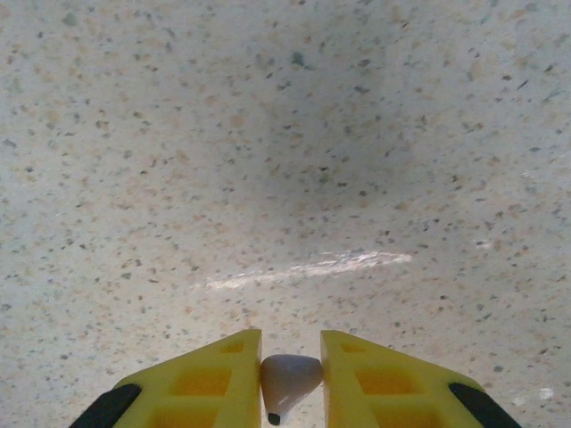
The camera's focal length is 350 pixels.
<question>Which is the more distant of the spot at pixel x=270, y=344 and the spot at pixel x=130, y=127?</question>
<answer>The spot at pixel x=270, y=344.</answer>
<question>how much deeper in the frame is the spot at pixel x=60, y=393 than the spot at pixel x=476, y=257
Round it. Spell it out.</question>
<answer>Seven centimetres.</answer>
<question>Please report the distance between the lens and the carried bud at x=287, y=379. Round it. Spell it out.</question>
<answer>Nine centimetres.</answer>
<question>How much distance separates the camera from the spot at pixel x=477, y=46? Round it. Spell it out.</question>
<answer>Ten centimetres.</answer>
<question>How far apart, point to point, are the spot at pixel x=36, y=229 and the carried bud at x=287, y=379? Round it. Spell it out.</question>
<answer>Twelve centimetres.</answer>
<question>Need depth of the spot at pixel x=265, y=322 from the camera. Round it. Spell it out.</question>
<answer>Fifteen centimetres.</answer>
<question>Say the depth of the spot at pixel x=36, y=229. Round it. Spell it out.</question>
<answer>Fourteen centimetres.</answer>
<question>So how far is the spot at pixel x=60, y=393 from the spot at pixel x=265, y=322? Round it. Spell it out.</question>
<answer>Thirteen centimetres.</answer>
